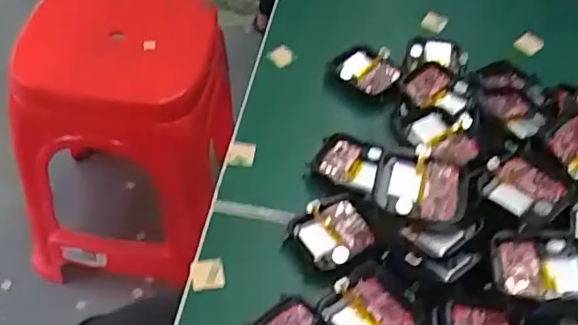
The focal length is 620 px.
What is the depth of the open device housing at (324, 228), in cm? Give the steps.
Edge pixels: (283, 242), (350, 198)
Actual size ~ 4.1 cm
Apparent size = sqrt((350 - 283)**2 + (242 - 198)**2) = 80 px
Depth = focal length * actual size / apparent size = 620 * 4.1 / 80 = 31.8 cm
